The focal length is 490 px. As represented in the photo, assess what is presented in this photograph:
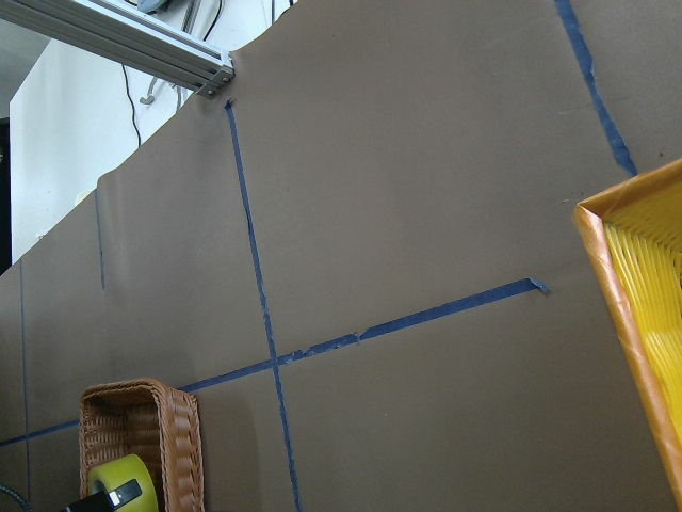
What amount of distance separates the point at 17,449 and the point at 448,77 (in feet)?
3.861

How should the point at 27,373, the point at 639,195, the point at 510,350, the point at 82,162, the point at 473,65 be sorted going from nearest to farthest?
the point at 639,195
the point at 510,350
the point at 473,65
the point at 27,373
the point at 82,162

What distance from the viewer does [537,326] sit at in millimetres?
378

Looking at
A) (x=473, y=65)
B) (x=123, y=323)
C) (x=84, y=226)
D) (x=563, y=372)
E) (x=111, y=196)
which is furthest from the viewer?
(x=84, y=226)

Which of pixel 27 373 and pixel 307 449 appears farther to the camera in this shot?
pixel 27 373

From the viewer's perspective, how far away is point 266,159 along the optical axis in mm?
601

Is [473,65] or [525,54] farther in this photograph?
[473,65]

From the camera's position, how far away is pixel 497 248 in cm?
40.4

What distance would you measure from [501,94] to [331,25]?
231 mm

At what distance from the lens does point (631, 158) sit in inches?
13.60

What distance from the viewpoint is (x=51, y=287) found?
3.322ft

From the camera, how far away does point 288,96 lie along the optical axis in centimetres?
58.5

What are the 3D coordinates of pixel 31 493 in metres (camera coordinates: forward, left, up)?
(1.003, 0.637, -0.490)

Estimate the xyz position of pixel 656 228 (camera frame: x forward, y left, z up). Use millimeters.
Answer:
(301, -192, 16)

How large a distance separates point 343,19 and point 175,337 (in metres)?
0.474

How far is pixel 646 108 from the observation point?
342mm

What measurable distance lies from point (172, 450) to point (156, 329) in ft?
0.688

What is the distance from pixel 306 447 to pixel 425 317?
20.3 cm

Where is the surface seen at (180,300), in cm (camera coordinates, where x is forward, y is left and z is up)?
(69.9, 22.9, -6.5)

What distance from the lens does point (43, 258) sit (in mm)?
1056

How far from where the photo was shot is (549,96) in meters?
0.386

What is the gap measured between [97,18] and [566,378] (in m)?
0.569

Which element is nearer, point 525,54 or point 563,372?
point 563,372
